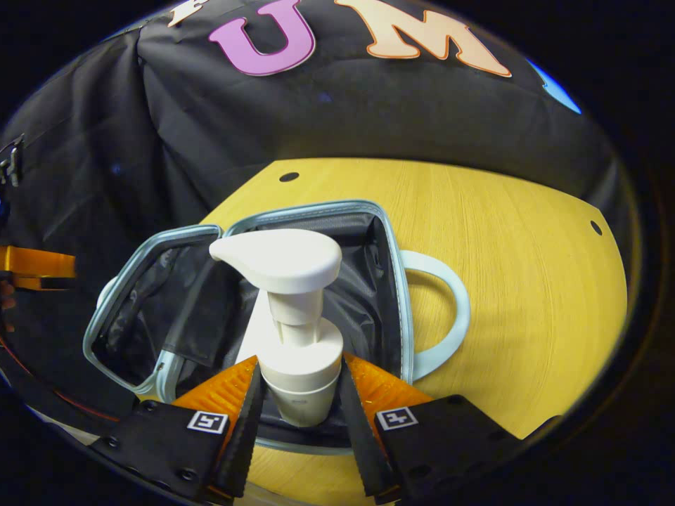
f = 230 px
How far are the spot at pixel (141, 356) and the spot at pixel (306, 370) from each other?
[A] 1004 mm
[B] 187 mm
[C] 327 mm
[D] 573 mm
C
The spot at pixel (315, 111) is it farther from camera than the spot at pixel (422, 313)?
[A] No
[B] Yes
B
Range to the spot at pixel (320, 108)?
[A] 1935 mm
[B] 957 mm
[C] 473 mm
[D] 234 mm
C
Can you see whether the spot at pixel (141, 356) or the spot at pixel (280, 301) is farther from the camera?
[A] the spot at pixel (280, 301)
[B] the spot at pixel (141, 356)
B
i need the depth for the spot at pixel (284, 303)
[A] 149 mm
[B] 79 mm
B
